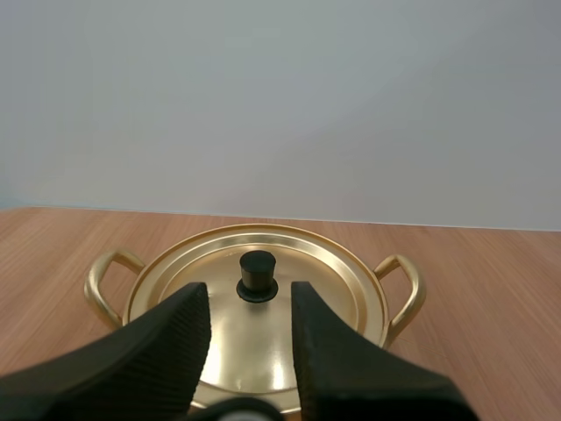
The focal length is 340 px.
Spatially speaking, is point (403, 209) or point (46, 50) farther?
point (403, 209)

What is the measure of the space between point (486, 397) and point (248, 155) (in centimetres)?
32.1

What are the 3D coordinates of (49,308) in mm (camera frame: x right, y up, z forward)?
(-207, -86, 295)

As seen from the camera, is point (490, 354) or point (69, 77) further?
point (69, 77)

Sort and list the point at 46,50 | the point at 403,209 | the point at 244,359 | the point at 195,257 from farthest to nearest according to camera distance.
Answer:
the point at 403,209
the point at 46,50
the point at 195,257
the point at 244,359

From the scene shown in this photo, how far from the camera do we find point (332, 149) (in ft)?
1.323

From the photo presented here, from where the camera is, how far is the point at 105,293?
1.023 ft

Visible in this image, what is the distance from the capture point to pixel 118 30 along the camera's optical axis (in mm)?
339

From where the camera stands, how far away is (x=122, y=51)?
13.74 inches

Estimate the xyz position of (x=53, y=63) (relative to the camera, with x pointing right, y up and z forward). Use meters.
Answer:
(-0.245, 0.154, 0.356)

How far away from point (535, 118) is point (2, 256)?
1.974 ft

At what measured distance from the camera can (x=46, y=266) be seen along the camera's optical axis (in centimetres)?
34.3

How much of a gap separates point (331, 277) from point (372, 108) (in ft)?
0.711

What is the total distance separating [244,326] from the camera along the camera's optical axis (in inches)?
7.68

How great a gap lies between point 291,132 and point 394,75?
4.92 inches

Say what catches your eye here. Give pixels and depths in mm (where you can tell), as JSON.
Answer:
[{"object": "lid", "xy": [302, 276]}, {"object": "knob", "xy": [259, 274], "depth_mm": 206}]

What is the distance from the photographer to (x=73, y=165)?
0.417m

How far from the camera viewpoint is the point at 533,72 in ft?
1.180
